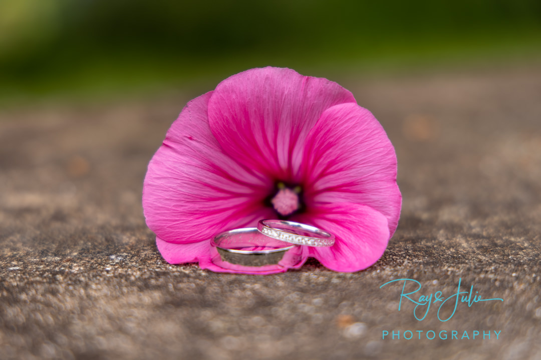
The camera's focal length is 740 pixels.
<question>Depth estimate for the flower petal at [199, 183], please. Round it.</question>
<answer>Around 19 centimeters</answer>
<question>Quick one: depth of the pink flower? Round it.</question>
<answer>Around 20 centimeters</answer>
<question>Tell me the distance between the camera and point [471, 269]. Round it.</question>
<answer>Around 19 centimeters</answer>
<question>From this vantage point, how far off is the dark flower center at [286, 199]? Round it.</question>
<answer>Around 20 centimeters</answer>
<question>Tell me the distance between the camera and point [314, 271]. Round it.</question>
<answer>Around 19 centimeters</answer>
<question>How far into the scene is point [321, 273], counting from the camera? Round it.</question>
<answer>Around 19 centimeters</answer>
<question>camera to point [235, 222] distance pls
Round it.</question>
<answer>Around 20 centimeters</answer>
